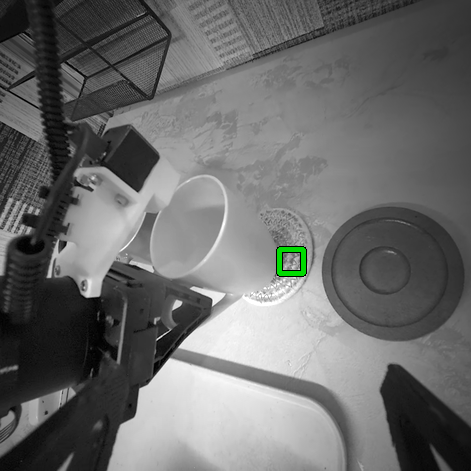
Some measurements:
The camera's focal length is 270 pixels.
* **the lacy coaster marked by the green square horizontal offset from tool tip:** 0.04 m right.
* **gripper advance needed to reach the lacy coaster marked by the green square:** 0.18 m.
